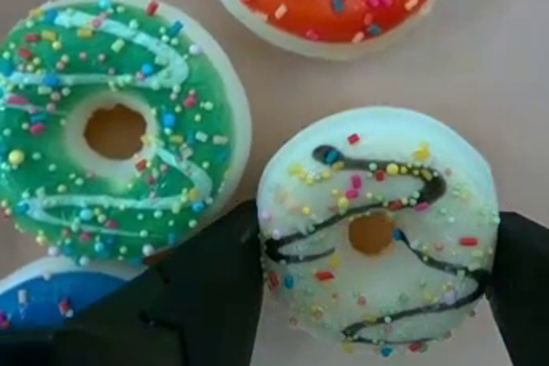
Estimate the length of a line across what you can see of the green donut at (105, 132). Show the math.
True size ≈ 4.6 cm
Opposite edges: (14, 219), (203, 30)
Size in the image = √((203 - 14)² + (219 - 30)²) = 267 px
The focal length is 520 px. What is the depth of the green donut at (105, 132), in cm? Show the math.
Distance = focal length · true size / size in the image = 520 · 4.6 / 267 = 9.0 cm
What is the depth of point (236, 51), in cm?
10.6
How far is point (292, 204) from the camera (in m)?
0.088
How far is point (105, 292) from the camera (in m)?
0.095
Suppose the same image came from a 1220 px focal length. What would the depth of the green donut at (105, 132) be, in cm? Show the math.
Distance = focal length · true size / size in the image = 1220 · 4.6 / 267 = 21.0 cm
